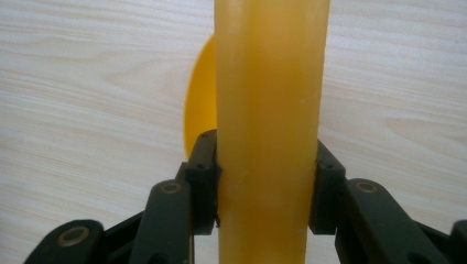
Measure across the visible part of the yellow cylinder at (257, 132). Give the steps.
Real span ≈ 3.1 cm
Edges: (218, 132), (316, 132)
Apparent span = 316 - 218 = 98 px
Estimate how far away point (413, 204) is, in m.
0.20
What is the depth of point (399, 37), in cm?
17.7
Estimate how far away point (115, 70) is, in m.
0.22
